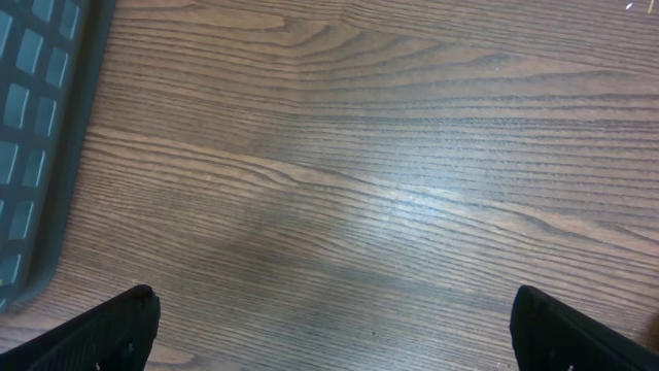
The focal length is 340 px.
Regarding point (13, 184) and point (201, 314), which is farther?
point (201, 314)

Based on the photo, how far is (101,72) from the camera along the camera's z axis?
0.290m

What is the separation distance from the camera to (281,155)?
272 mm

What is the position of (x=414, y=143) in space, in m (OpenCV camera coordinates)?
(0.066, -0.035, 0.267)

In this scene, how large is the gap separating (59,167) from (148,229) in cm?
7.9

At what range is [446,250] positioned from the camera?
0.841 ft

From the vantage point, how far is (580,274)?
0.814 feet

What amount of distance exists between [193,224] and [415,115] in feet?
0.656

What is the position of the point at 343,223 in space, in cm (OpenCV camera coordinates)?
(1.0, 2.8, 26.4)

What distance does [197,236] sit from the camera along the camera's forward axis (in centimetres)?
27.0

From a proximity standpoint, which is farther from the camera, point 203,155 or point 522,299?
point 203,155

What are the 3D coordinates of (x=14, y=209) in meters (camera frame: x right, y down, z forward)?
(-0.208, 0.015, 0.218)

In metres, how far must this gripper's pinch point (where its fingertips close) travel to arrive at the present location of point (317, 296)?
0.172

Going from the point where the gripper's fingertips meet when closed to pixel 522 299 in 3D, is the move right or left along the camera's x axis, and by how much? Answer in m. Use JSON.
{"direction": "right", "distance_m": 0.050}

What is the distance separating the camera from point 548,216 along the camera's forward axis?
0.833ft

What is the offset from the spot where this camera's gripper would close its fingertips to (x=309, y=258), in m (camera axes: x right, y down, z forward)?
(-0.016, 0.022, 0.167)

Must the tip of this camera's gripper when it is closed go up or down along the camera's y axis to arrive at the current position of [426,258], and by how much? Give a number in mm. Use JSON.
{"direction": "down", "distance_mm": 21}

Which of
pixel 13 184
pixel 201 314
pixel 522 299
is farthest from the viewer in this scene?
pixel 201 314

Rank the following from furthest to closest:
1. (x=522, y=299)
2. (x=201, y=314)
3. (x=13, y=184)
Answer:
(x=201, y=314), (x=13, y=184), (x=522, y=299)

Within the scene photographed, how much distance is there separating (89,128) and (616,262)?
0.437 m

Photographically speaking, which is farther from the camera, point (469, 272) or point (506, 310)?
point (469, 272)

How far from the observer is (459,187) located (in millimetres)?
261

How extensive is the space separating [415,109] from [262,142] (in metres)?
0.127

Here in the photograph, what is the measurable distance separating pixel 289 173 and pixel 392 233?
0.094 meters

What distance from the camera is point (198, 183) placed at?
275 mm

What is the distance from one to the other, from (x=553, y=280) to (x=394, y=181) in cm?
13.9

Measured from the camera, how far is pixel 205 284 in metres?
0.266
